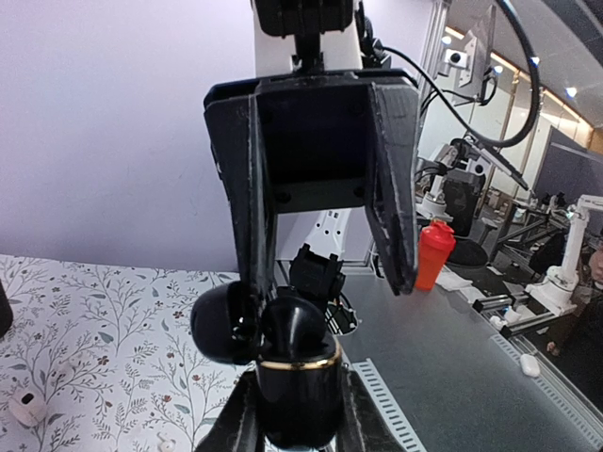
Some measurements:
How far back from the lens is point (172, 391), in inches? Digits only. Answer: 14.6
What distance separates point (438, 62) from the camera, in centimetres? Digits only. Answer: 63.7
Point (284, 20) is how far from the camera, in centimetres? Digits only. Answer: 9.8
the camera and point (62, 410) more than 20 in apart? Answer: no
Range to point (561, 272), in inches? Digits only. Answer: 28.9
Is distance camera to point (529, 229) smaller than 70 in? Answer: no
